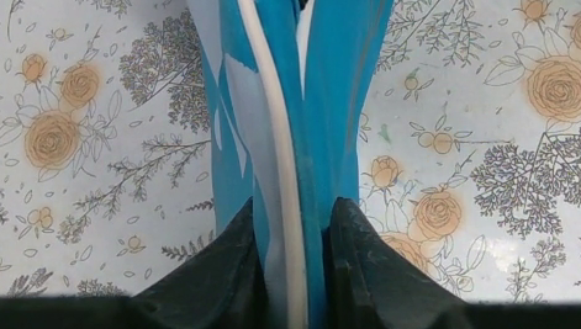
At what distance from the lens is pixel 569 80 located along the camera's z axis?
308 mm

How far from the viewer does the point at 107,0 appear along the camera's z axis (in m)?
0.371

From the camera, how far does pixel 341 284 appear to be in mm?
88

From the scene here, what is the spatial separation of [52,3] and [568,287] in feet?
1.257

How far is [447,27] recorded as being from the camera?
327mm

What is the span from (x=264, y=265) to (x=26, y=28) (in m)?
0.355

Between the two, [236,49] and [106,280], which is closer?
[236,49]

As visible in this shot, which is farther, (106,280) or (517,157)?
(106,280)

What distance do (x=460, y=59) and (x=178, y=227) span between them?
0.668 ft

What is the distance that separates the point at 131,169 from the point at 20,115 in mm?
92

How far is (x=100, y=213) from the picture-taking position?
0.345 metres

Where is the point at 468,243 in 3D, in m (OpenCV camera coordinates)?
(0.102, 0.045, 0.303)

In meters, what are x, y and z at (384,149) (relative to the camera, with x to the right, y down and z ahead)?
(0.057, -0.009, 0.320)

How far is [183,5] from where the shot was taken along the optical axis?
36.0 cm

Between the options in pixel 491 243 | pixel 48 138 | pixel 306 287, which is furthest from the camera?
pixel 48 138

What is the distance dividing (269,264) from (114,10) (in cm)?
32.3

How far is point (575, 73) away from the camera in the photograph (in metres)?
0.308

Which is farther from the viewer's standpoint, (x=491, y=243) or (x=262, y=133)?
(x=491, y=243)

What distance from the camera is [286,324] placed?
0.284 ft

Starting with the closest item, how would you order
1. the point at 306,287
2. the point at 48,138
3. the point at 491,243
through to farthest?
the point at 306,287 < the point at 491,243 < the point at 48,138

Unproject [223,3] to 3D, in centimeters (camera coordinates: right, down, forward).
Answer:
(-1.2, -3.0, 9.7)

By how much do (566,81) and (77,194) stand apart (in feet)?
1.031

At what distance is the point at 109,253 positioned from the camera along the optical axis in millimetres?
339
